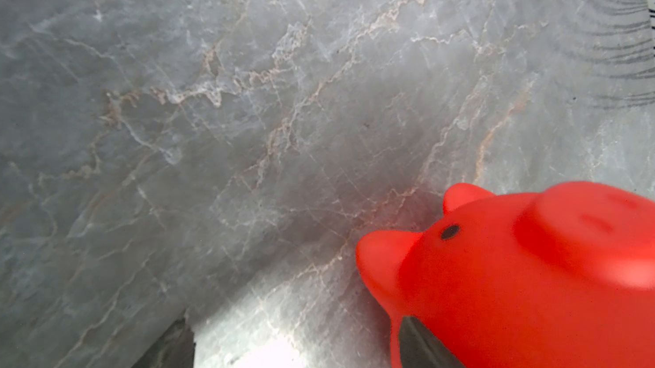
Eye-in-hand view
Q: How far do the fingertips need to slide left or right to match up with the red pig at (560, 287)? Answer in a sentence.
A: The left/right gap between the gripper fingers and the red pig at (560, 287) measures 6.8 cm right.
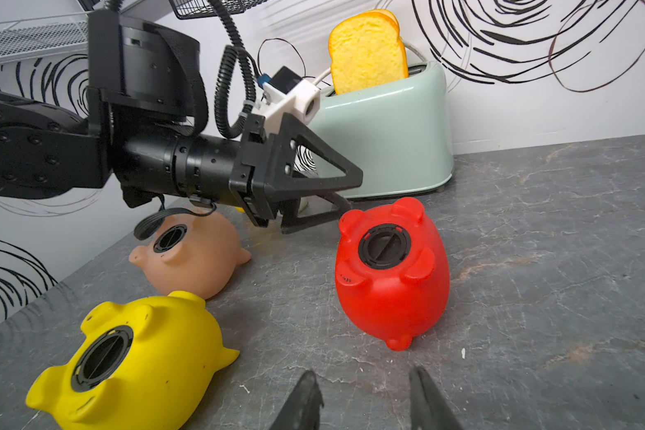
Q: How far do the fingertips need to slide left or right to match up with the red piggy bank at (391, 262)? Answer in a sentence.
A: The left/right gap between the gripper fingers and the red piggy bank at (391, 262) measures 2.1 cm right.
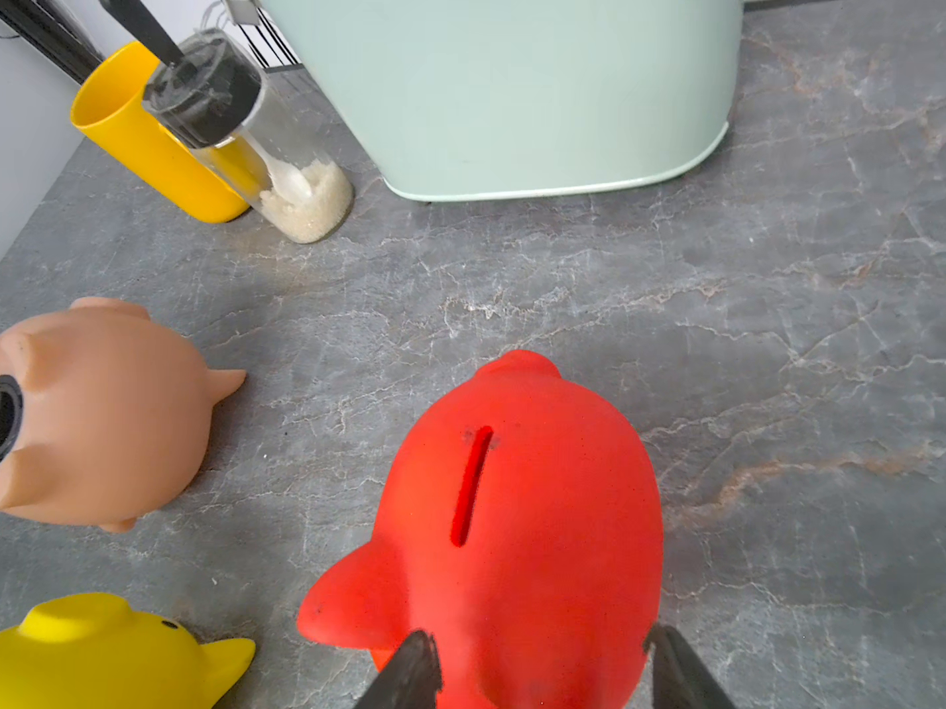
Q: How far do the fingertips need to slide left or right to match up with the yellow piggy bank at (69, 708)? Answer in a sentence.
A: The left/right gap between the gripper fingers and the yellow piggy bank at (69, 708) measures 17.6 cm left.
